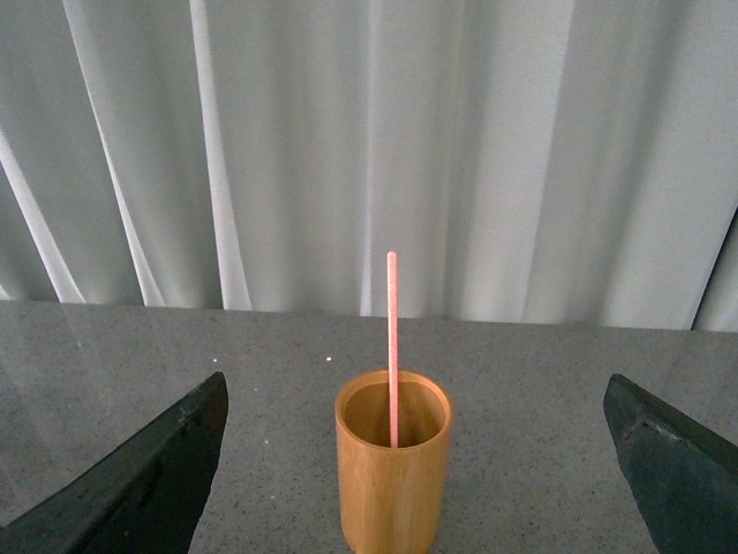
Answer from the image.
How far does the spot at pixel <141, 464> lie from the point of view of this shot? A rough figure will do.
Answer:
3 inches
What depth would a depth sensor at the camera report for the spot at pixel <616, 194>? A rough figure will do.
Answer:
22 inches
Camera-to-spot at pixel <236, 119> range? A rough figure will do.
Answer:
20 inches
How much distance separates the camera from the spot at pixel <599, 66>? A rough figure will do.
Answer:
18 inches
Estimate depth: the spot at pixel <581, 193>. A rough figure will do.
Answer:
21 inches
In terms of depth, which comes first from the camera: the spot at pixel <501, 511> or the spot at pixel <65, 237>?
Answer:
the spot at pixel <501, 511>
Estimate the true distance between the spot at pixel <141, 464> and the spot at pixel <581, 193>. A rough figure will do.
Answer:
22 inches
